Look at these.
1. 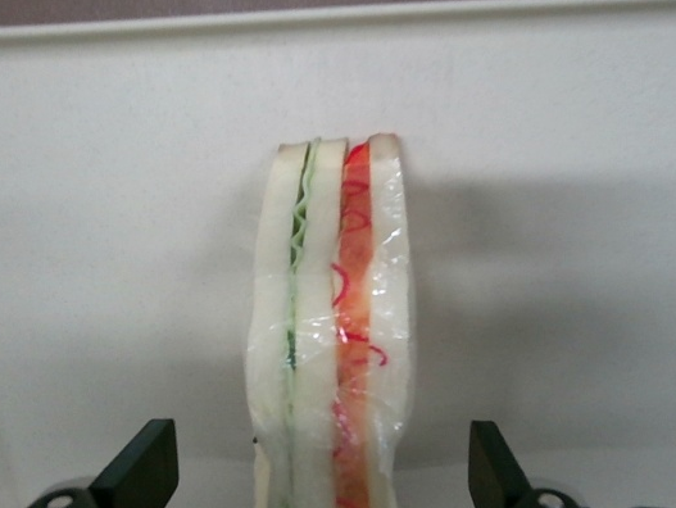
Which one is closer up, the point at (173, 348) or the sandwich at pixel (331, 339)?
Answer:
sandwich at pixel (331, 339)
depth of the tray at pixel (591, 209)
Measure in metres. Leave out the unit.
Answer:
0.193
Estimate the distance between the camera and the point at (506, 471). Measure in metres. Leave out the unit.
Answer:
0.114
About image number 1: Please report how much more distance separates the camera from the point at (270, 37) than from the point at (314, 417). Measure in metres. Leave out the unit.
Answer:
0.047
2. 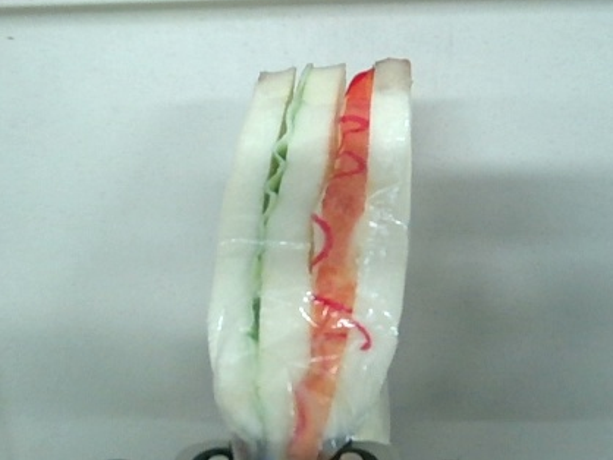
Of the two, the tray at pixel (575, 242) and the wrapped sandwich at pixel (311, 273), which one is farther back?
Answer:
tray
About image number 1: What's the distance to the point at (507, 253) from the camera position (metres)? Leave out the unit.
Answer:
0.201
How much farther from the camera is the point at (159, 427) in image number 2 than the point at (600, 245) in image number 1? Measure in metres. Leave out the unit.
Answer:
0.082
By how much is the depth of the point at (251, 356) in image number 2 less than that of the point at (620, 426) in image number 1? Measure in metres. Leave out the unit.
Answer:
0.095
